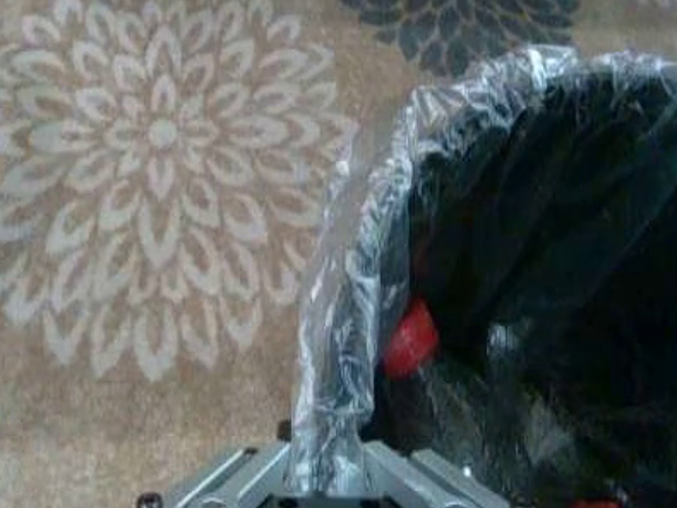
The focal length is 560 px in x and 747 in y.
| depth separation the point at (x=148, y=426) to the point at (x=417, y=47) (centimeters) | 25.8 |
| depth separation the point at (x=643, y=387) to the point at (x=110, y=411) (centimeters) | 19.6 |
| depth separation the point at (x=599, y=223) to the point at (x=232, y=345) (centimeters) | 27.0 |
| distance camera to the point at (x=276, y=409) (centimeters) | 50.1 |
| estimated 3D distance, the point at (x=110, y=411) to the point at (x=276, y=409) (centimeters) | 14.6 |
